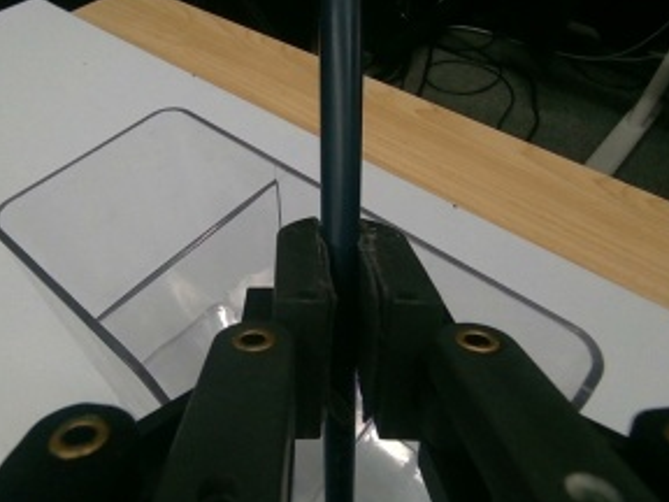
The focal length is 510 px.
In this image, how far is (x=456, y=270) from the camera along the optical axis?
4.40 inches

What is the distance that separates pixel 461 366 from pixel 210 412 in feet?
0.105

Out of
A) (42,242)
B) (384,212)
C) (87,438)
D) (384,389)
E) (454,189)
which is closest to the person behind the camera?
(87,438)

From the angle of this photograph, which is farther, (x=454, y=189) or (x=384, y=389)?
(x=454, y=189)

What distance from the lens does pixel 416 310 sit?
7.5 cm

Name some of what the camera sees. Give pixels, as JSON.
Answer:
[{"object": "pencil", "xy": [340, 115]}]

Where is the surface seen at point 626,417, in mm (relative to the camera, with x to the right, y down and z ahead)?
(108, 62, 195)

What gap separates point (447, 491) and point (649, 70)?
1.867m

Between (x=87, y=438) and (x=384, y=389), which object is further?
(x=384, y=389)

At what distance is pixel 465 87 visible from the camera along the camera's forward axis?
1.577 m

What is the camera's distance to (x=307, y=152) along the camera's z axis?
0.294 m

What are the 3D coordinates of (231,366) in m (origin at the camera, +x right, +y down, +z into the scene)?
(-0.014, 0.015, 0.066)

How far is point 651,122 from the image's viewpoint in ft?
4.652

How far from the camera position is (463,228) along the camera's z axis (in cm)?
25.7

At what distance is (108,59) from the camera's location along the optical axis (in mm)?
356

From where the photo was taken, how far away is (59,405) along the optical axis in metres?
0.191

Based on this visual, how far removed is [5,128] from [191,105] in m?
0.117

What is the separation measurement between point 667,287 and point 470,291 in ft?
0.668
